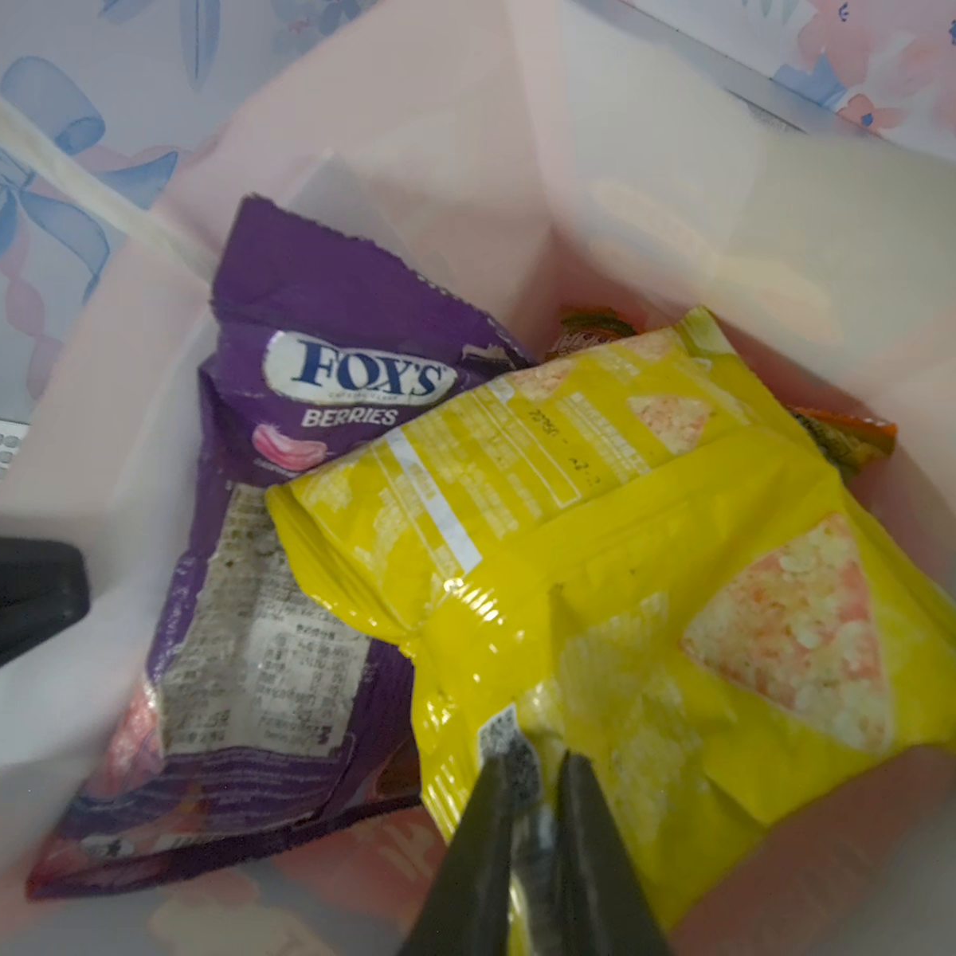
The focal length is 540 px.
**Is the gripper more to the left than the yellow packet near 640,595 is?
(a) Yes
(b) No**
(a)

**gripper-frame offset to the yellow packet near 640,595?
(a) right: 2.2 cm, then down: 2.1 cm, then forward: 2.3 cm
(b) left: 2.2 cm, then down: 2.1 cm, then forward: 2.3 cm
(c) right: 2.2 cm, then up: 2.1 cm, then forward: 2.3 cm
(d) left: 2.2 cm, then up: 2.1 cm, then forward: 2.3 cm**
(c)

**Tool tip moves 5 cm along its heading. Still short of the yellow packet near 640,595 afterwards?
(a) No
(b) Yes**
(a)

